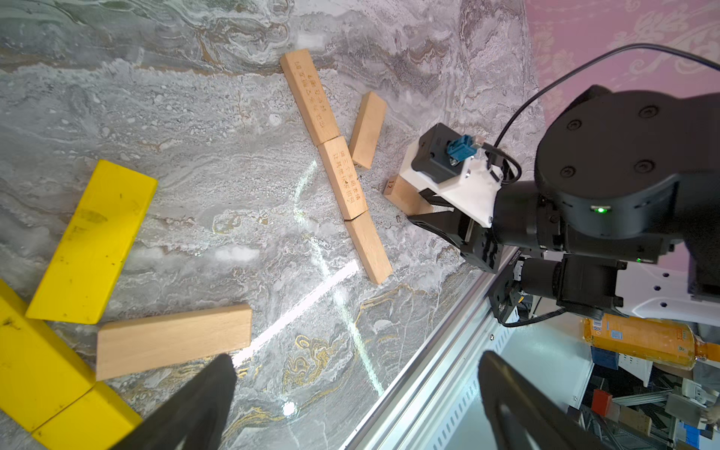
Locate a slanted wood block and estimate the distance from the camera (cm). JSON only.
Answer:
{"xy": [171, 340], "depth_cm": 17.4}

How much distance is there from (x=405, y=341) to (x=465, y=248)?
15.7 centimetres

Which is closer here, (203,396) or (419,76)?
(203,396)

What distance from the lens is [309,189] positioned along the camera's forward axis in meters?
0.24

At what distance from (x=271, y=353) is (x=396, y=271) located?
0.526 ft

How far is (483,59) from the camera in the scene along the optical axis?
406 millimetres

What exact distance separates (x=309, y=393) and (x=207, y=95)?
265 millimetres

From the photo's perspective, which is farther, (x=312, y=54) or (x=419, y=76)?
(x=419, y=76)

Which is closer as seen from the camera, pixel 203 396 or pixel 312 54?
pixel 203 396

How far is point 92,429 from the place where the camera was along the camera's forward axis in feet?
0.50

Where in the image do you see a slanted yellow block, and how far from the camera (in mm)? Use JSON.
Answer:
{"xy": [93, 241], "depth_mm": 151}

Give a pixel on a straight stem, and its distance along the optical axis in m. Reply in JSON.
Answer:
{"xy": [342, 175], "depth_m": 0.248}

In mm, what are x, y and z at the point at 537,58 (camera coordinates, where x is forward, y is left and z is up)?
(559, -401, 339)

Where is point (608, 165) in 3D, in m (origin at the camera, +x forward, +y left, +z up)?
(0.128, -0.128, 0.027)

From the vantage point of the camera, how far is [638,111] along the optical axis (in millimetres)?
126

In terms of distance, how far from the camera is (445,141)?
18.8 centimetres

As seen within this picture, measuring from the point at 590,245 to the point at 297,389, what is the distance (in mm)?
271

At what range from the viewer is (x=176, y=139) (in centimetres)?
18.4

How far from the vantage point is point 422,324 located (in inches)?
13.39

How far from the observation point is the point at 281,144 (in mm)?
228
